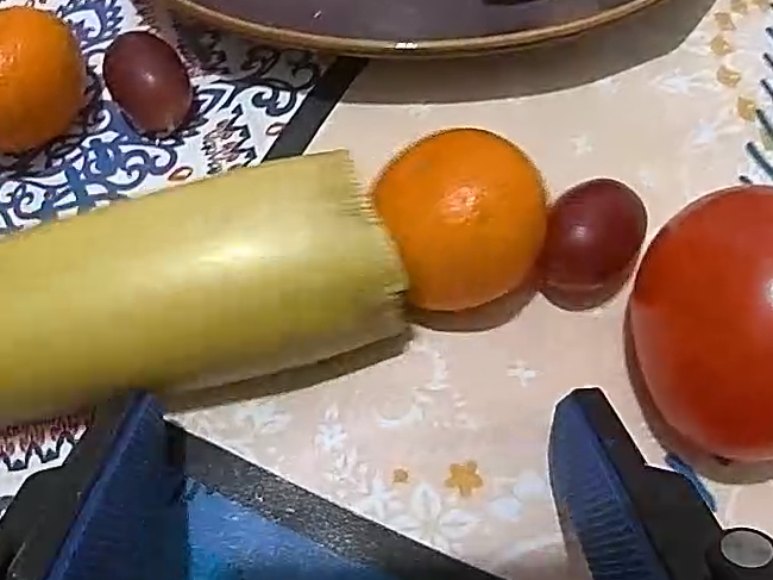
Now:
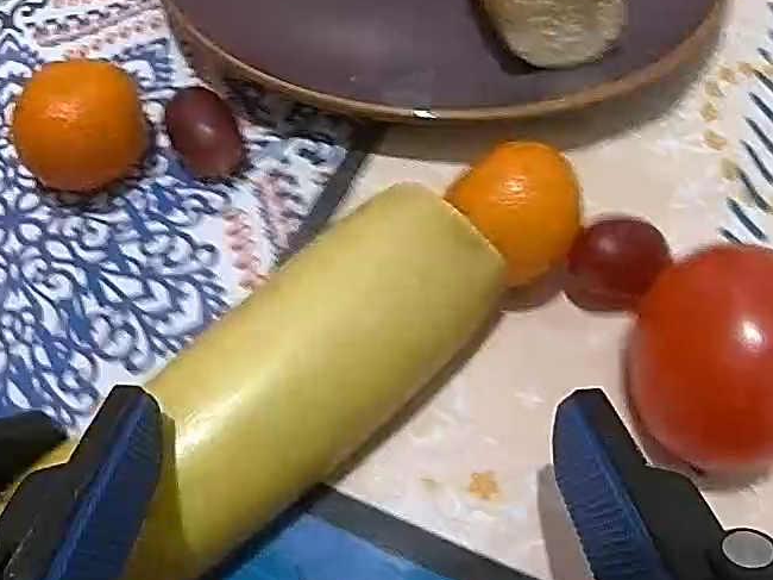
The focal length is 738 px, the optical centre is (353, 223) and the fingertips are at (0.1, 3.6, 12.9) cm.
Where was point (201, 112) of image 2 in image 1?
[144, 59]
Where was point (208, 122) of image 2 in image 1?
[152, 69]
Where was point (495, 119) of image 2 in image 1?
[477, 52]
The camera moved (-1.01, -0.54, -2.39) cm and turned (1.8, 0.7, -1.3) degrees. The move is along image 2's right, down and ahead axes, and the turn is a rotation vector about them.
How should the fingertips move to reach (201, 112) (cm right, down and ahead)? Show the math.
Match in image 1: (144, 59)
Lens distortion: too large to triangulate
Depth by eye ≈ 18.8 cm
Right of the camera = (x - centre x) * depth / focal length = (201 - 353) * 18.8 / 738 = -3.9 cm
Down from the camera = (y - centre y) * depth / focal length = (112 - 223) * 18.8 / 738 = -2.8 cm
Offset = (right, down, depth) - fingertips = (-3.9, -2.8, 18.8) - (0.1, 3.6, 12.9) = (-4.0, -6.4, 5.9) cm
Between the fingers? no
